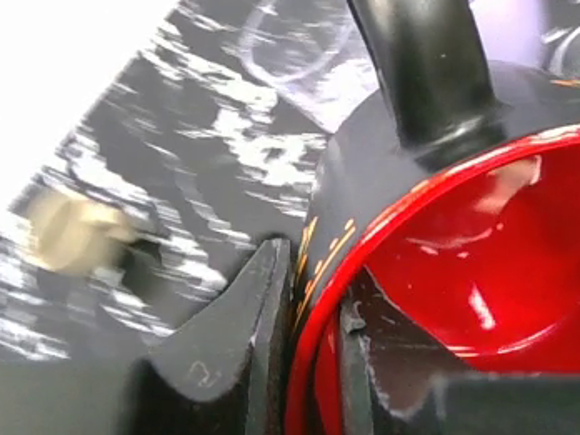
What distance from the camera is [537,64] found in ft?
1.282

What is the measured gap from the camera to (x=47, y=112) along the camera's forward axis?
693mm

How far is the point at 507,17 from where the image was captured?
0.340 meters

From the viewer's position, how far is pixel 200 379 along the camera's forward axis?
2.89 inches

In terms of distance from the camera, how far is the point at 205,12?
63.2 cm

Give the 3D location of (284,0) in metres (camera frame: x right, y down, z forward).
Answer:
(-0.004, -0.148, 0.438)

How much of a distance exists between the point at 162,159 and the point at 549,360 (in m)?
0.453

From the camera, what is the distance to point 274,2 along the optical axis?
1.430 feet

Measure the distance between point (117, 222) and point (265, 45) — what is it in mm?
195

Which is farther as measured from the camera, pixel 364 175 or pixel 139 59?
pixel 139 59

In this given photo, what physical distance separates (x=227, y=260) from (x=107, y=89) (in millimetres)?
282

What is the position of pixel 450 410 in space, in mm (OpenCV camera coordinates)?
(10, 12, 41)

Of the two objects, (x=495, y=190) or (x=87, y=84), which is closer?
(x=495, y=190)

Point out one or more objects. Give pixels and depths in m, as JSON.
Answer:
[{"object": "black handle", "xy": [409, 24], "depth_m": 0.097}]

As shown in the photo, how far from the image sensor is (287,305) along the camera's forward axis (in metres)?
0.119

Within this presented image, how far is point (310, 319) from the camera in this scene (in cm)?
10.4

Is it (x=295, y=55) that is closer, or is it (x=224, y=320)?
(x=224, y=320)

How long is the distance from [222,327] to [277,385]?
0.047 feet
